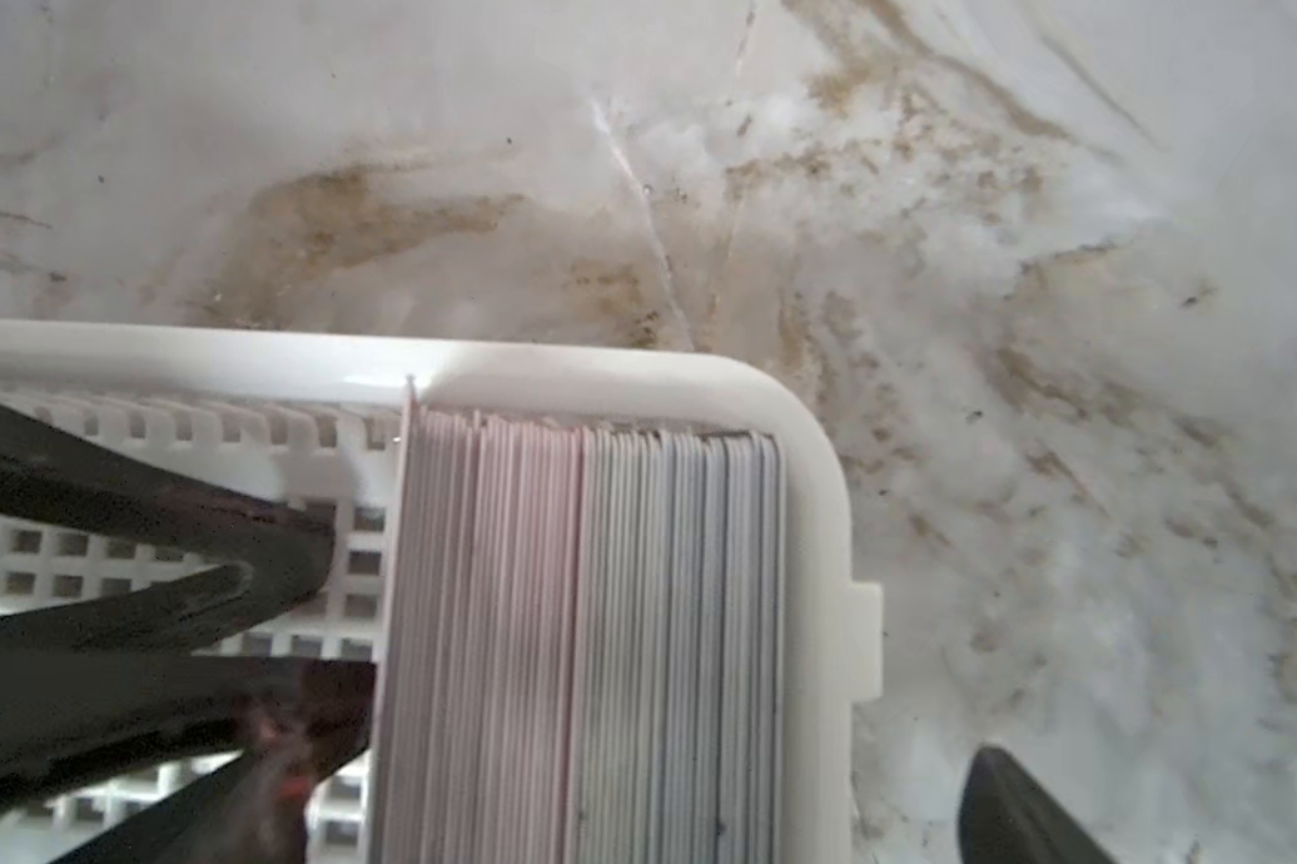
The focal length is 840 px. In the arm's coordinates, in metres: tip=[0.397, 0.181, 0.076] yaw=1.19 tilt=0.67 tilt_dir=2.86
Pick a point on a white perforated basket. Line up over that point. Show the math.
White perforated basket: at (214, 380)
Going straight down, the gripper lands at: (642, 794)
Offset right in the picture ≈ -0.068 m
Offset up in the picture ≈ 0.048 m
Picture right, in the arm's axes = (cos(yaw), sin(yaw)) = (cos(1.19), sin(1.19)) = (0.372, 0.928)
Picture up, in the arm's axes = (-sin(yaw), cos(yaw)) = (-0.928, 0.372)
Move = offset right * picture right + offset up * picture up = -0.068 * (0.372, 0.928) + 0.048 * (-0.928, 0.372) = (-0.070, -0.045) m
New position = tip + move = (0.397, 0.181) + (-0.070, -0.045) = (0.327, 0.136) m
Distance to move = sqrt((-0.070)^2 + (-0.045)^2) = 0.083 m
Lined up before moving (within 0.02 m)? 0.083 >= 0.02, so no
